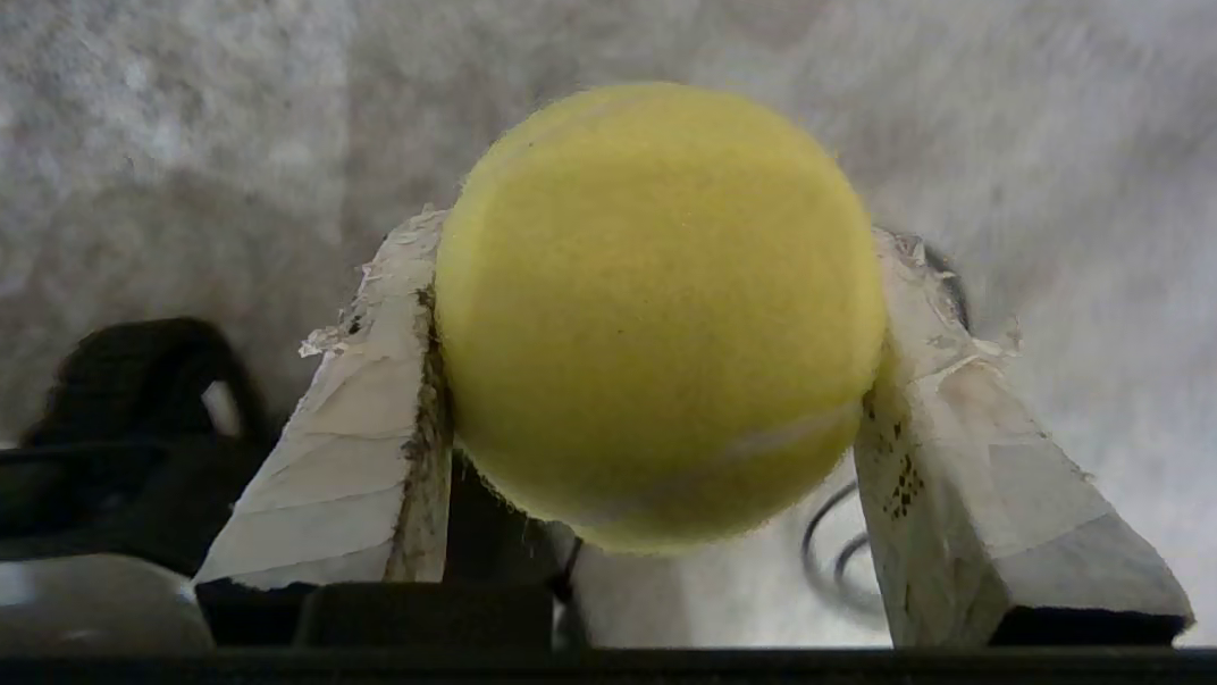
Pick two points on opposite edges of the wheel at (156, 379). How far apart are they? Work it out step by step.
Actual span ≈ 12.8 cm
Opposite edges: (55, 383), (248, 377)
Span in the image = √((248 − 55)² + (383 − 377)²) = 193 px
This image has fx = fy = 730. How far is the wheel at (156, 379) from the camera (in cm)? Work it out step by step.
Depth = focal length × actual span ÷ span in the image = 730 × 12.8 ÷ 193 = 48.4 cm
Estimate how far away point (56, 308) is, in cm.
53.8
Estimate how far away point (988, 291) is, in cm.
50.9
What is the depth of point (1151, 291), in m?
0.514
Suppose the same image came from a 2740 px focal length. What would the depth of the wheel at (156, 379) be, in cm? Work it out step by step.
Depth = focal length × actual span ÷ span in the image = 2740 × 12.8 ÷ 193 = 181.7 cm
